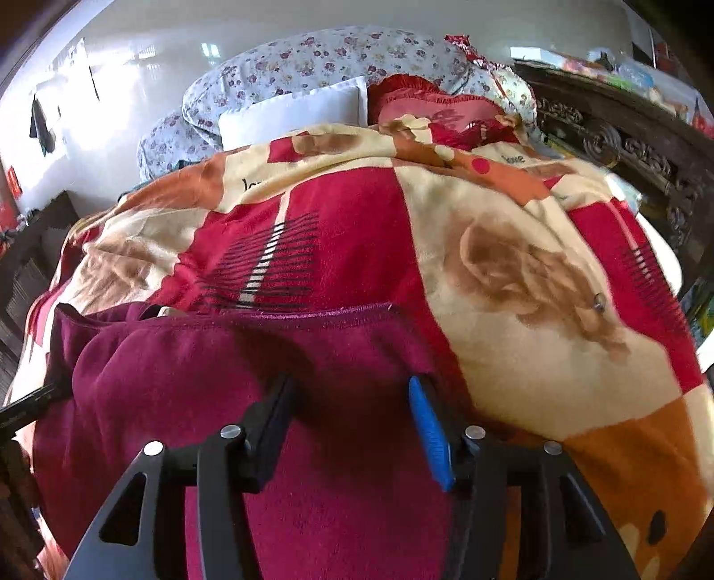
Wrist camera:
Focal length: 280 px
<question>How far does the camera sit from point (296,443) in cm? Reply in plain English.</question>
<answer>The depth is 10.4 cm.</answer>
<question>Checking: how far is point (281,501) from my camera right now in cm? Reply in plain English.</question>
<answer>About 9.0 cm from the camera.</answer>
<question>From where the camera stands, is point (525,379) or point (218,90) closer? Reply in plain English.</question>
<answer>Point (525,379), I think.</answer>
<question>Point (201,275) is it farther from camera than point (221,460)? Write 1 for yes and 0 for no.</question>
<answer>1</answer>
<question>Determine whether point (226,165) is positioned at a distance of less than 84 cm from the camera. Write 1 for yes and 0 for no.</question>
<answer>1</answer>
